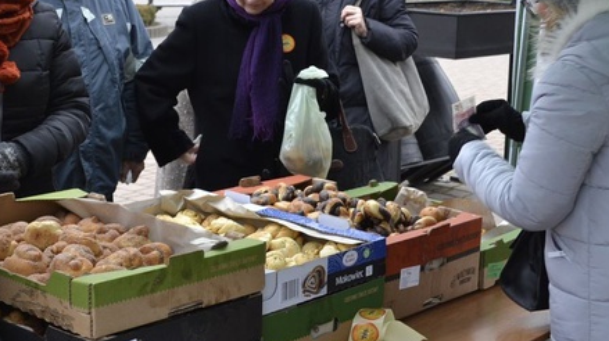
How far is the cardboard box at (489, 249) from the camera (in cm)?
294.9
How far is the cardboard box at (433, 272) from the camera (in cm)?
267.6
